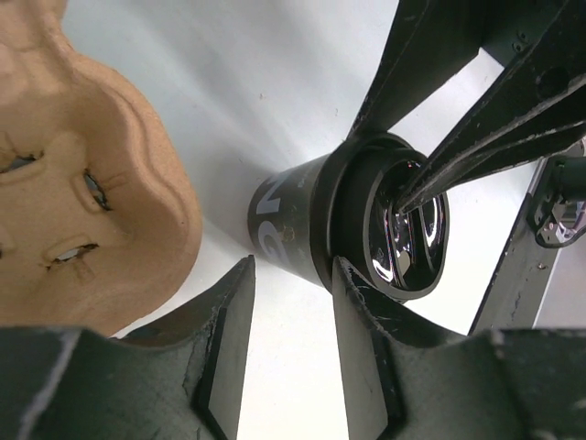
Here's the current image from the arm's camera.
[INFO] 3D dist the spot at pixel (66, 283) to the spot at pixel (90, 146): 0.06 m.
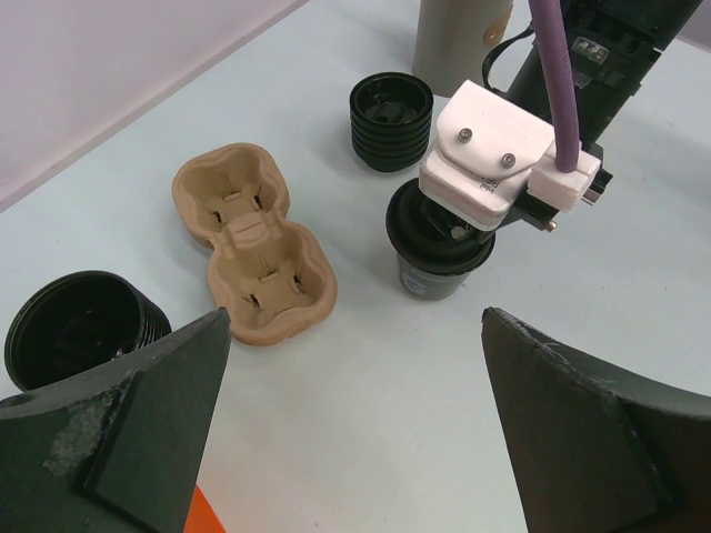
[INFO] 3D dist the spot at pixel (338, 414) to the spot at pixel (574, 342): 0.24 m.
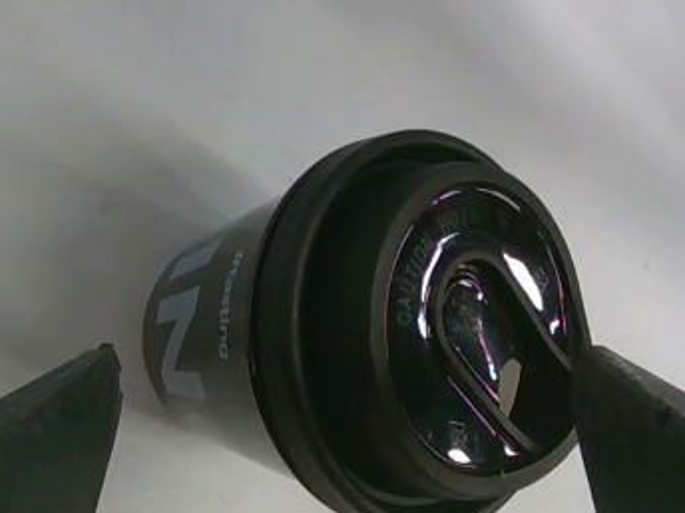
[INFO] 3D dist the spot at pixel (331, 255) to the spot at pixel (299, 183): 0.02 m.
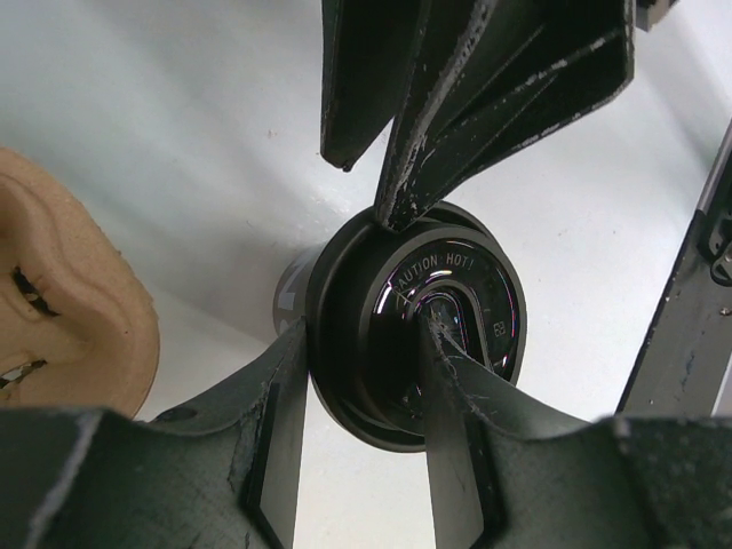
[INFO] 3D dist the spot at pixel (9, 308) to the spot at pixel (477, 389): 0.17 m.
